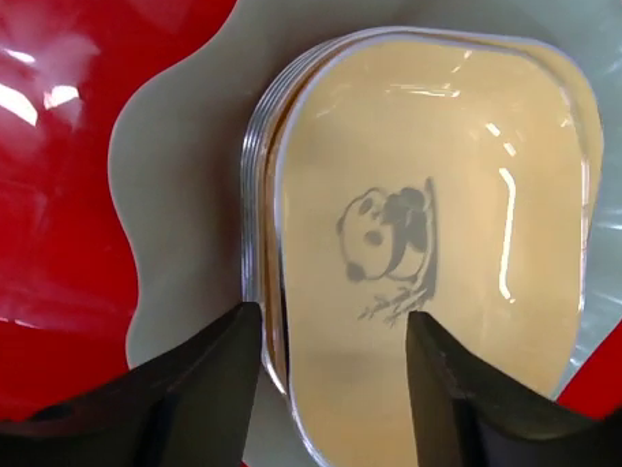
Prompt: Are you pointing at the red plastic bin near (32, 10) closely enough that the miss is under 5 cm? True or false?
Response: False.

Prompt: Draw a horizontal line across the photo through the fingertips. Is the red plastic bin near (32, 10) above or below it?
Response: Above.

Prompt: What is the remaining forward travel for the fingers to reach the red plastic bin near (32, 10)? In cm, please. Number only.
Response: 9.5

